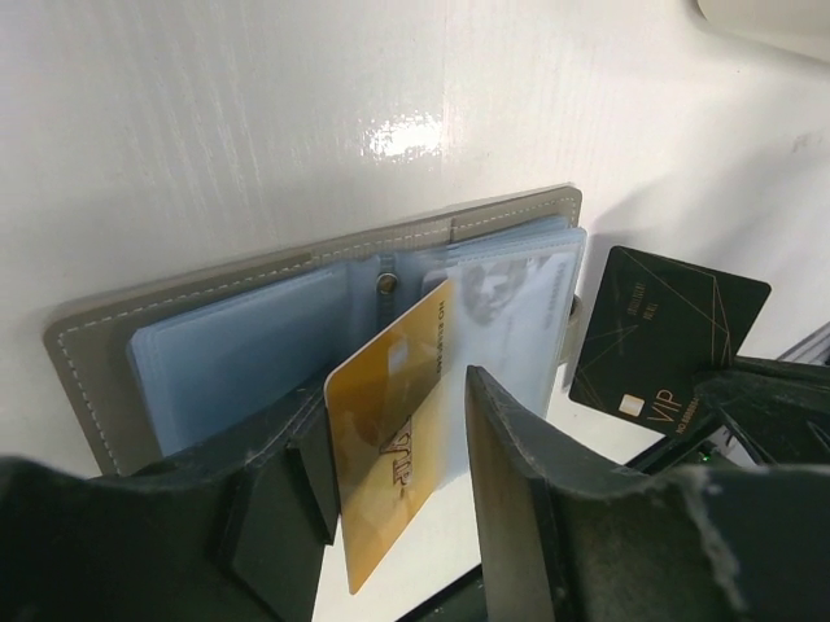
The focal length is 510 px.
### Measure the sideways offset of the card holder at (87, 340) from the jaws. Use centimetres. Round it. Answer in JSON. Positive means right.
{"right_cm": -7}

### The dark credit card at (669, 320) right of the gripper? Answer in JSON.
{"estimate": true}

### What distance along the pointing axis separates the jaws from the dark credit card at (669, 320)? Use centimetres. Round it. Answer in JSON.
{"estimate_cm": 4}

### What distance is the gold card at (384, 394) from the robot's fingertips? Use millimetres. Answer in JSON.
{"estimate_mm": 18}

